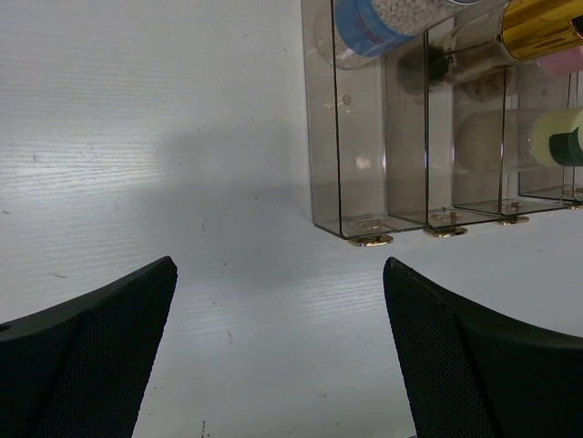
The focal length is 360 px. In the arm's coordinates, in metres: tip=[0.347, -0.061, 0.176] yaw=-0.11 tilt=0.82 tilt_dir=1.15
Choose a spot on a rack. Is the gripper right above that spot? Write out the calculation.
Rack: pixel (364, 182)
Going straight down, the gripper lands at: (224, 221)
Error right in the picture: about 0.132 m
Error up in the picture: about 0.034 m
Picture right, in the arm's axes = (cos(yaw), sin(yaw)) = (cos(-0.11), sin(-0.11)) = (0.994, -0.110)
Picture up, in the arm's axes = (-sin(yaw), cos(yaw)) = (0.110, 0.994)
Move = error right * picture right + error up * picture up = 0.132 * (0.994, -0.110) + 0.034 * (0.110, 0.994) = (0.135, 0.019) m
Goal = tip + move = (0.347, -0.061) + (0.135, 0.019) = (0.482, -0.042) m
Distance to move = sqrt(0.135^2 + 0.019^2) = 0.136 m
Lined up (within 0.02 m)? 0.136 >= 0.02, so no
